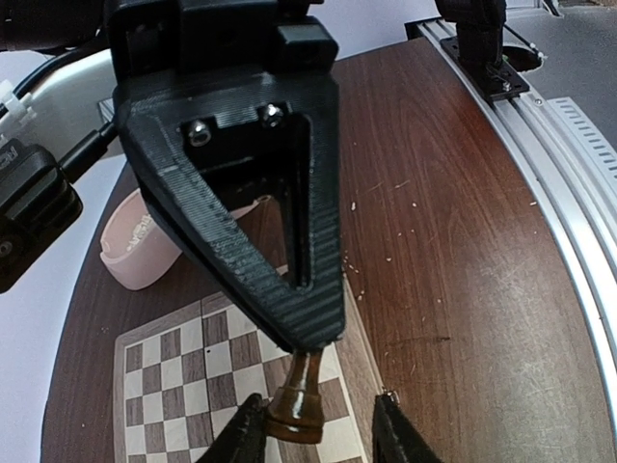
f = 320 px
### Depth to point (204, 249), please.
Looks like 82 mm.

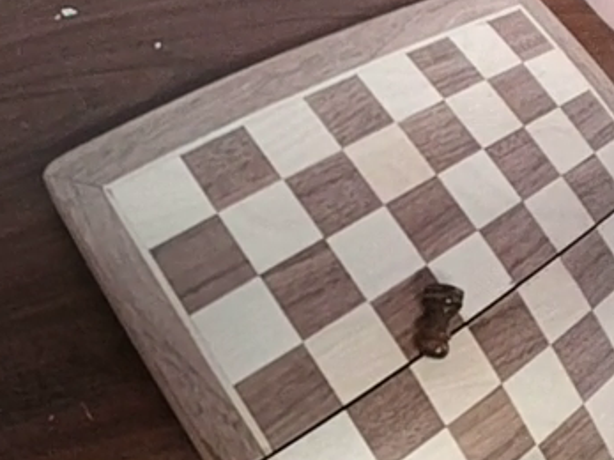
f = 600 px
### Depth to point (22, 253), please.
Looks like 234 mm.

